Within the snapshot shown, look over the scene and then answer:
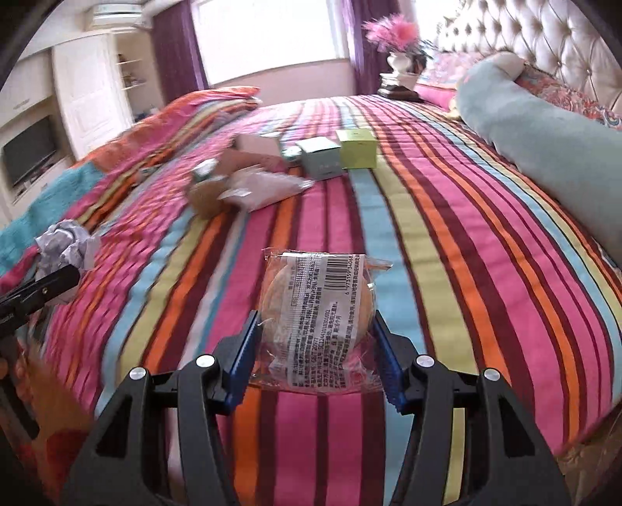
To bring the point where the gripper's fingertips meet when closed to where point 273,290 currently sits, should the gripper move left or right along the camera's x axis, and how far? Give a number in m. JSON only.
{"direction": "left", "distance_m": 0.020}

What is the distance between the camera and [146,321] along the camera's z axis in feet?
0.632

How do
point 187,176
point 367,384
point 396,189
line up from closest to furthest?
point 367,384 → point 396,189 → point 187,176

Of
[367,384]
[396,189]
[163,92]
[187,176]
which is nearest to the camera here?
[367,384]

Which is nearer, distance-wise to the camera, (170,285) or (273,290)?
(273,290)

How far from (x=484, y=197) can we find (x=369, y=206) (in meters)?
0.172

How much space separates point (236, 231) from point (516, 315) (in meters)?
0.307

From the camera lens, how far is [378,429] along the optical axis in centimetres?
11.3

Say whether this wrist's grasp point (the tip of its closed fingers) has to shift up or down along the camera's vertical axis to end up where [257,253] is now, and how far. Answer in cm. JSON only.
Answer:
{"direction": "up", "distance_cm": 3.9}

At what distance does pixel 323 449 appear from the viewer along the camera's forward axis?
0.110m

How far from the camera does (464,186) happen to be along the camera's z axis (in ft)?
0.954

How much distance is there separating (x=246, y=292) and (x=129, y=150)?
28.74 inches

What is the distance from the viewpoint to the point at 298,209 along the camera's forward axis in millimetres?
291

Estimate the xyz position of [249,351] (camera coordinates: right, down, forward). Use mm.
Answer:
(-27, 39, 89)

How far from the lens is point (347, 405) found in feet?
0.414

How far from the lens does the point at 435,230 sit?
0.229 meters

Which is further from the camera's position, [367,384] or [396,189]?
[396,189]

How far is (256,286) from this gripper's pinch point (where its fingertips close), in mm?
98

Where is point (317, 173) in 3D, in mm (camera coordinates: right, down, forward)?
(3, -120, 333)

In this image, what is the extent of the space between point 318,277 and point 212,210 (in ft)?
0.867

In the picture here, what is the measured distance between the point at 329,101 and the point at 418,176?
1.000 metres

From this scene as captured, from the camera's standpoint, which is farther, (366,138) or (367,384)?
(366,138)

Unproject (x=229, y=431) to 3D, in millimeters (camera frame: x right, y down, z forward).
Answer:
(-57, 117, 120)

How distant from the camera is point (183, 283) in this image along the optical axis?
226mm

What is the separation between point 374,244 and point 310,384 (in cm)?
16.2

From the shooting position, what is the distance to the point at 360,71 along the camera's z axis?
76.16 inches

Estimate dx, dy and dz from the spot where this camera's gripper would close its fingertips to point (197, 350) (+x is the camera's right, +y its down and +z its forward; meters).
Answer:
(-0.096, 0.039, 0.036)
